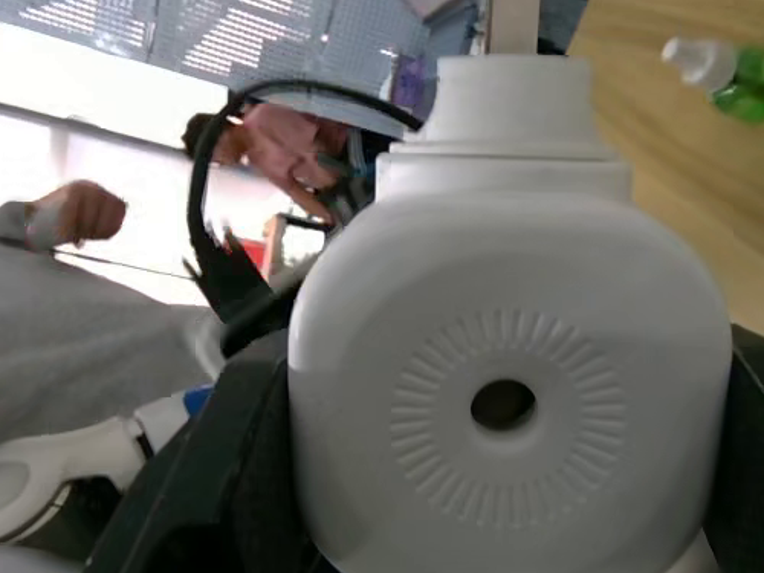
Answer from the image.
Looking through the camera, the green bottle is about 36 centimetres away.
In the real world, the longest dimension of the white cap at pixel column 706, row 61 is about 4 centimetres.
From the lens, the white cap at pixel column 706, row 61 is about 35 centimetres away.
